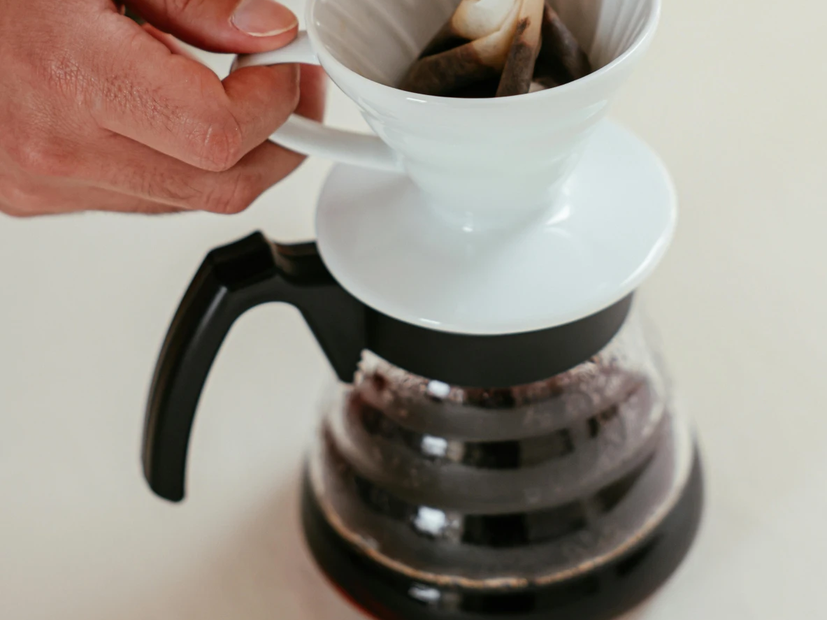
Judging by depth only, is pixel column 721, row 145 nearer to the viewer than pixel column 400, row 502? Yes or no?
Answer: no
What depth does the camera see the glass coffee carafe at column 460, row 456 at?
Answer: 0.543 m
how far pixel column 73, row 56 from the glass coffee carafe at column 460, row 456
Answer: 0.167 m
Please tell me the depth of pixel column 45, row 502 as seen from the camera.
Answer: 0.596 m
